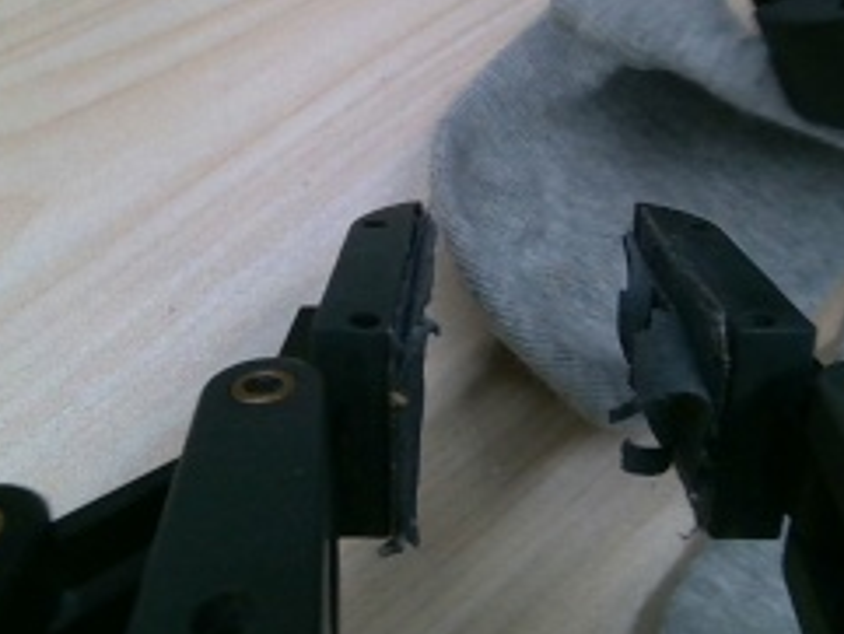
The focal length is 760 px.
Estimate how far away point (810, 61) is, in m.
0.10
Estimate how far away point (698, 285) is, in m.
0.08
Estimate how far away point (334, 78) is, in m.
0.15
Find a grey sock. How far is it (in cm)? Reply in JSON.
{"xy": [621, 113], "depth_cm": 13.8}
